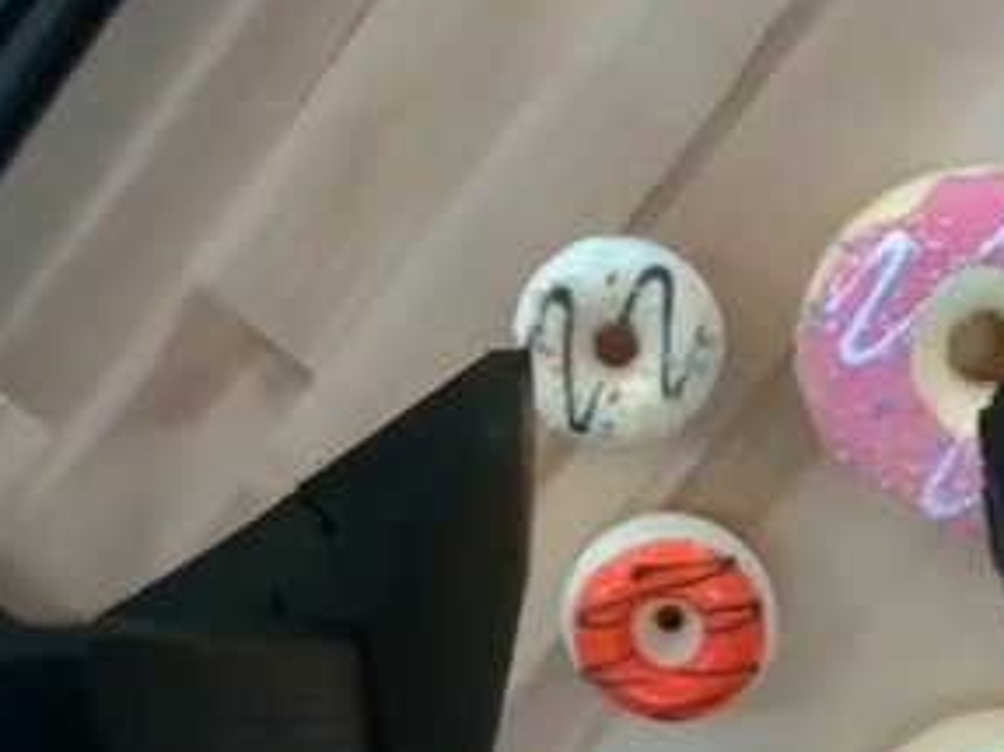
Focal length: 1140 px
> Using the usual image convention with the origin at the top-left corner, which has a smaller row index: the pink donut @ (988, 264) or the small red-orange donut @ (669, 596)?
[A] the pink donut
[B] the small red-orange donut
A
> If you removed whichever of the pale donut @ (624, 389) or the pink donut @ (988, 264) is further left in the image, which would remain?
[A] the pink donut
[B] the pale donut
A
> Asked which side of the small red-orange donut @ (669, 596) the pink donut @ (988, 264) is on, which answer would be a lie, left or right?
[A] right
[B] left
B
